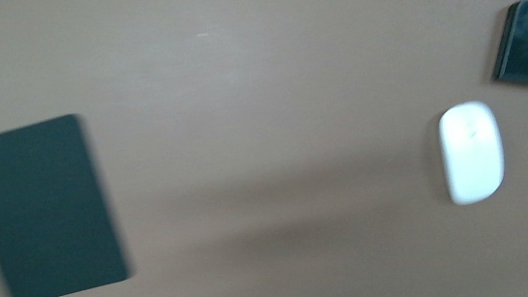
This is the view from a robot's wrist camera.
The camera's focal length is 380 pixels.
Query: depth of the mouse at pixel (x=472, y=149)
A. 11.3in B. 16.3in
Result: B. 16.3in
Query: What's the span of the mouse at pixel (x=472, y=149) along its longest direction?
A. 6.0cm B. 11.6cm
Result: B. 11.6cm
